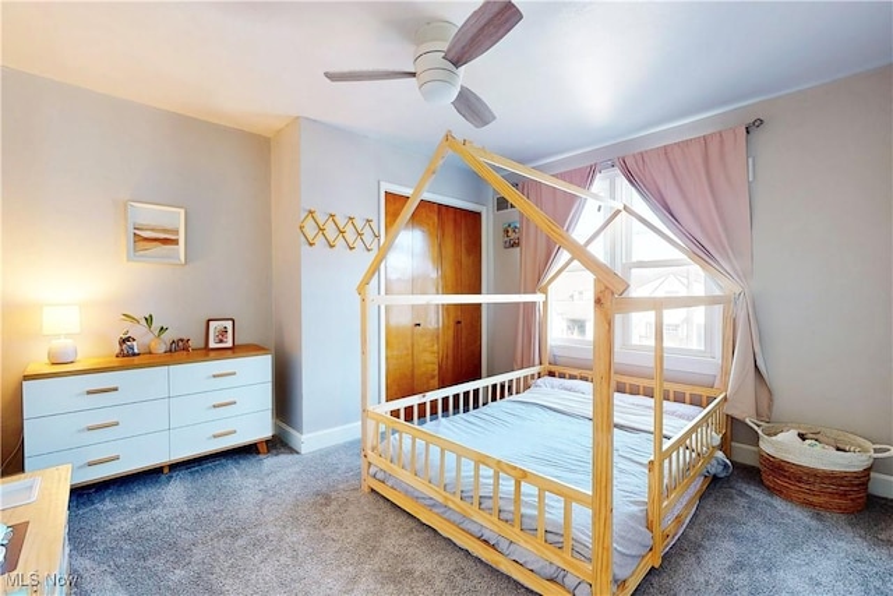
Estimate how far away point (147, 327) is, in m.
2.686
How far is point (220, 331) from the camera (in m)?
2.945
